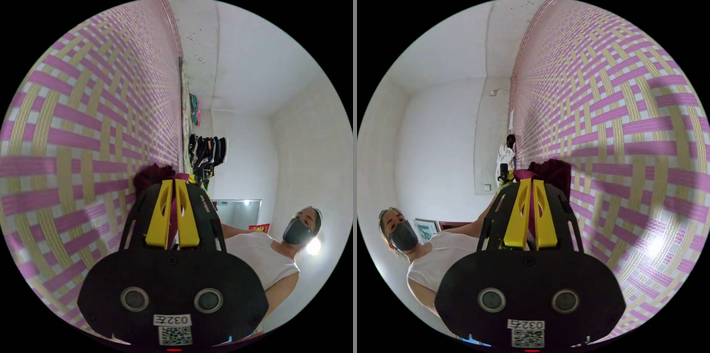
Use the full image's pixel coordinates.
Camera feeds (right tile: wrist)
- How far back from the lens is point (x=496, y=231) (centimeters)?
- approximately 6.4 cm
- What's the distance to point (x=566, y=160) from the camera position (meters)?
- approximately 0.212 m
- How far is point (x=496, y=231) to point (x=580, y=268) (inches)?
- approximately 2.2 in
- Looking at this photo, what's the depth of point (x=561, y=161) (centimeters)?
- approximately 22.3 cm
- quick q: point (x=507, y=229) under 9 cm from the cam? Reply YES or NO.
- YES
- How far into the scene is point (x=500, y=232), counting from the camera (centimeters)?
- approximately 6.4 cm
